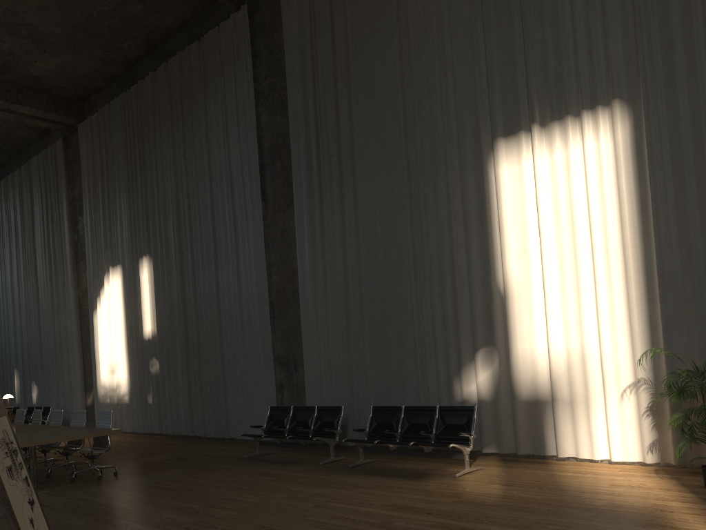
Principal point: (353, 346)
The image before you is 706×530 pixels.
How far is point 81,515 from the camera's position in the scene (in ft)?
22.6

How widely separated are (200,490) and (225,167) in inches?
288

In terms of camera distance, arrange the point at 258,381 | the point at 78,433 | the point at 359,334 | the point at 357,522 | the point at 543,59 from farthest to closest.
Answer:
the point at 258,381 → the point at 359,334 → the point at 78,433 → the point at 543,59 → the point at 357,522

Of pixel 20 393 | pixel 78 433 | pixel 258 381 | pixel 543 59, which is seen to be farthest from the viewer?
pixel 20 393

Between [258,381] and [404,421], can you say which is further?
[258,381]

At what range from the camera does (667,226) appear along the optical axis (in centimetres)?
698

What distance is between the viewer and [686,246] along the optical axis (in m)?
6.84

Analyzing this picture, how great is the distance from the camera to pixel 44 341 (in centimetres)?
1919

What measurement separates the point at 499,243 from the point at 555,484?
346cm

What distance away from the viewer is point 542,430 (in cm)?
807

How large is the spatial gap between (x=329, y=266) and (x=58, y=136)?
41.3ft

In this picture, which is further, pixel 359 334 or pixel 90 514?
pixel 359 334

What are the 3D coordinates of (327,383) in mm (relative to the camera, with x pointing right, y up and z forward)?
(-443, -640, 10675)

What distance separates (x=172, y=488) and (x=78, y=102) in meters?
13.7

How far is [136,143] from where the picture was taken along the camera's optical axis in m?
14.9

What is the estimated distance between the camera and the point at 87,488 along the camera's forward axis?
8.54 m

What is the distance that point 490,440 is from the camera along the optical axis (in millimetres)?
8611

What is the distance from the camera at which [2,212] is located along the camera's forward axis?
836 inches

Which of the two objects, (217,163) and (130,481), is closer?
(130,481)

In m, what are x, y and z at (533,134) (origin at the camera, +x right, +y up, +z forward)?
(2.38, 2.79, 7.96)

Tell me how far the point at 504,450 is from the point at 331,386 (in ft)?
11.2

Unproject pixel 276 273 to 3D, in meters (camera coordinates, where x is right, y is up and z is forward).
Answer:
(-1.50, 1.43, 11.86)

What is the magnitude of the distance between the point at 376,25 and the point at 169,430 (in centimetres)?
969
